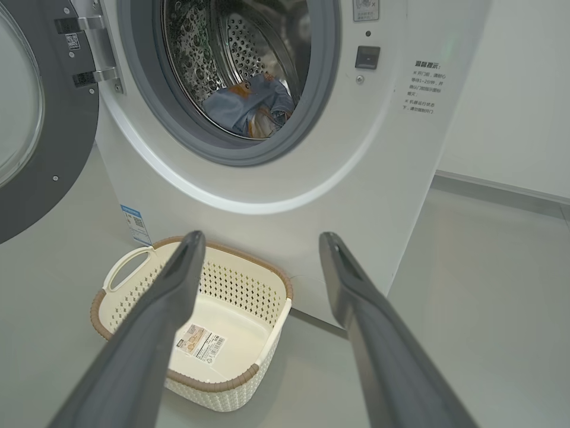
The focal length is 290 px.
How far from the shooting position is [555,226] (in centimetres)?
86.4

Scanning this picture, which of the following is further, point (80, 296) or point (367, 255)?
point (80, 296)

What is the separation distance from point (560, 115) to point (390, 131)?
0.711 metres

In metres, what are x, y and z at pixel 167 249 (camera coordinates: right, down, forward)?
(-0.223, 0.069, 0.537)

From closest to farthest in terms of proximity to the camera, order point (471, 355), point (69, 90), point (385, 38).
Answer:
1. point (385, 38)
2. point (69, 90)
3. point (471, 355)

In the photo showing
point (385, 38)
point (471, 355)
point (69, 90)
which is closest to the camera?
point (385, 38)

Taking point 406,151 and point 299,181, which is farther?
point 299,181

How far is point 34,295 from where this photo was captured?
57.3 cm

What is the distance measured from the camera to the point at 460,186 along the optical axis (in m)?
1.010

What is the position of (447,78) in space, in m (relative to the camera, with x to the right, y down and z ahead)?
(0.143, -0.120, 0.274)

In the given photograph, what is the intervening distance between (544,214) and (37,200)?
123.0 centimetres

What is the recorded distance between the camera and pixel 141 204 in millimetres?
577

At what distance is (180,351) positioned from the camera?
19.97 inches

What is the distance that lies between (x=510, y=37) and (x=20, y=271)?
1.265 metres

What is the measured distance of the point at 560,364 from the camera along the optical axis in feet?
1.789

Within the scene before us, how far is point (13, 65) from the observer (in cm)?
31.4

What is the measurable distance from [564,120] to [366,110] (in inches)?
28.44

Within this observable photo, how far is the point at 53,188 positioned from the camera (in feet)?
1.356

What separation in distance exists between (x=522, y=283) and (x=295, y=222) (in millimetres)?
583

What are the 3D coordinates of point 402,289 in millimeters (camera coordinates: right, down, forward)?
(248, 161, 658)

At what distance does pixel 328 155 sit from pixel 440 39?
6.33 inches

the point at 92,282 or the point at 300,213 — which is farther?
the point at 92,282

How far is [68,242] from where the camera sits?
2.337 ft
